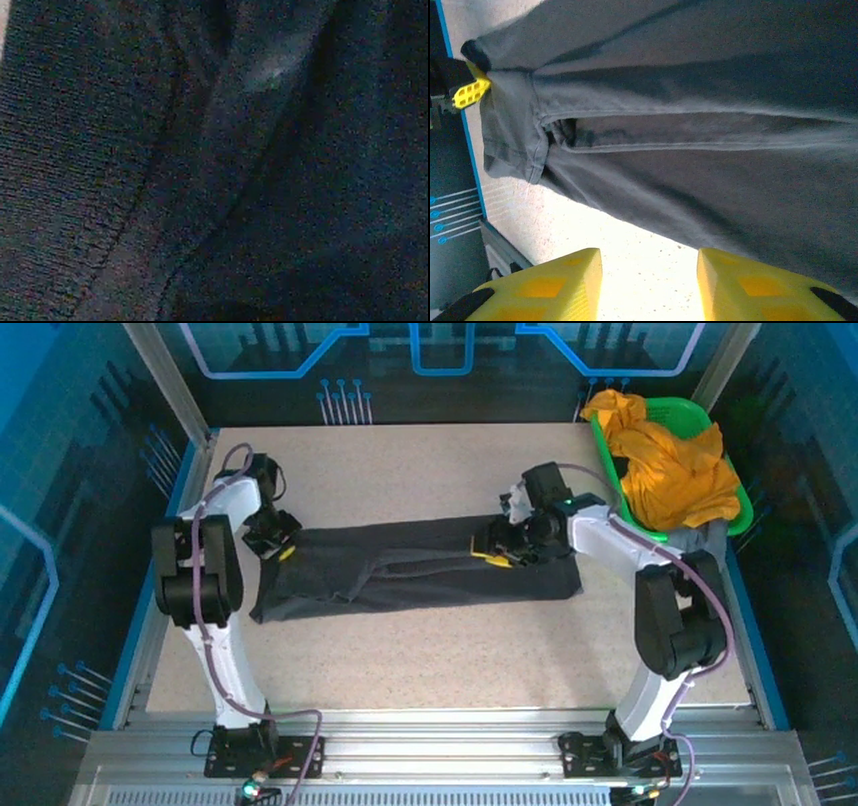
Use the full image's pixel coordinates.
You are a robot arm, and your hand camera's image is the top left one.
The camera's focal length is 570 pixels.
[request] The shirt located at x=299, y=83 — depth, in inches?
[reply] 3.0 in
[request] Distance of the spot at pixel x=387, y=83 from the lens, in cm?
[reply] 7.6 cm
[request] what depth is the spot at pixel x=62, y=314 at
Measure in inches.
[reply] 3.8 in
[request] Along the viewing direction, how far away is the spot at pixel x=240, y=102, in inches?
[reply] 3.0 in
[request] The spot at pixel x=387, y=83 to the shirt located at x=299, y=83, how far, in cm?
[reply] 1.3 cm
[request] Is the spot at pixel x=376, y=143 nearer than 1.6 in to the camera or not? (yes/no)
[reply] No
